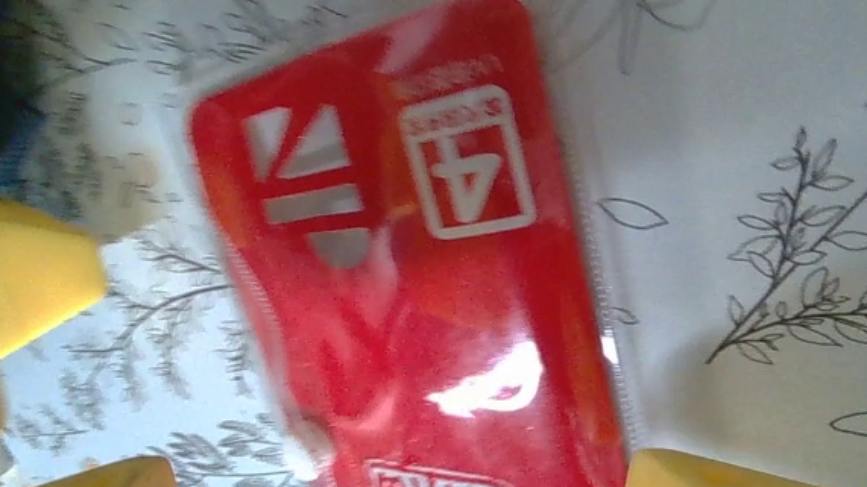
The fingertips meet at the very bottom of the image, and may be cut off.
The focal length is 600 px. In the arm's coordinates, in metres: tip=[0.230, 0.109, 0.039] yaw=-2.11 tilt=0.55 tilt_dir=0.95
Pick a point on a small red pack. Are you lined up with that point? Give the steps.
Small red pack: at (421, 346)
Spot straight below the gripper: (468, 397)
Offset right in the image ≈ -0.011 m
Offset up in the image ≈ 0.009 m
Image right, in the arm's axes = (cos(yaw), sin(yaw)) = (cos(-2.11), sin(-2.11)) = (-0.513, -0.858)
Image up, in the arm's axes = (-sin(yaw), cos(yaw)) = (0.858, -0.513)
Move = offset right × image right + offset up × image up = -0.011 × (-0.513, -0.858) + 0.009 × (0.858, -0.513) = (0.013, 0.005) m
Goal = tip + move = (0.230, 0.109) + (0.013, 0.005) = (0.243, 0.114) m
Length of the move = √(0.013² + 0.005²) = 0.014 m
Lined up (within 0.02 m)? 0.014 < 0.02, so yes
